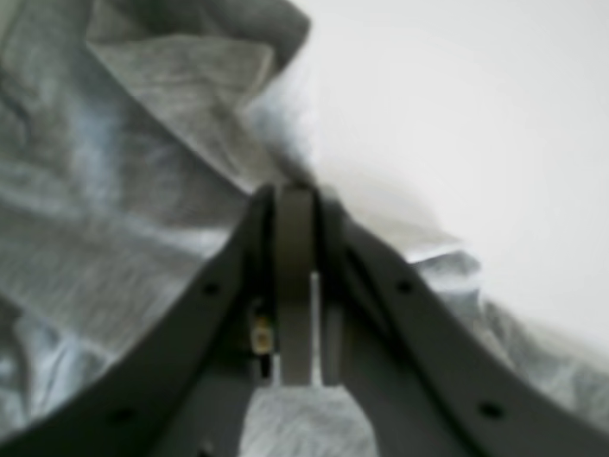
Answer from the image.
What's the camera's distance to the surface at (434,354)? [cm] 6.7 cm or so.
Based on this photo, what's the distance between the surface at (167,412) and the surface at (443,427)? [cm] About 3.4 cm, straight-line.
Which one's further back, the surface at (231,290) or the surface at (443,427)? The surface at (231,290) is further.
